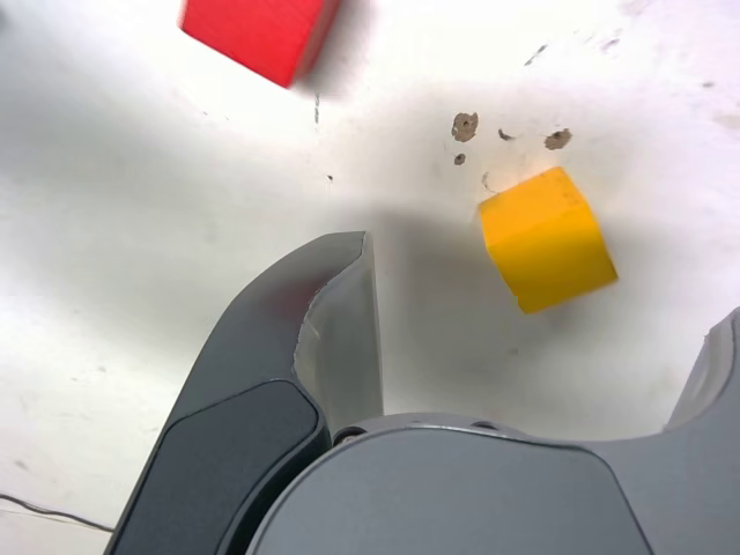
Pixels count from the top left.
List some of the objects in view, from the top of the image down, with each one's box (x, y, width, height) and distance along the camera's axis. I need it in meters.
red block: [180, 0, 160, 87], 0.146 m
yellow block: [479, 168, 138, 145], 0.172 m

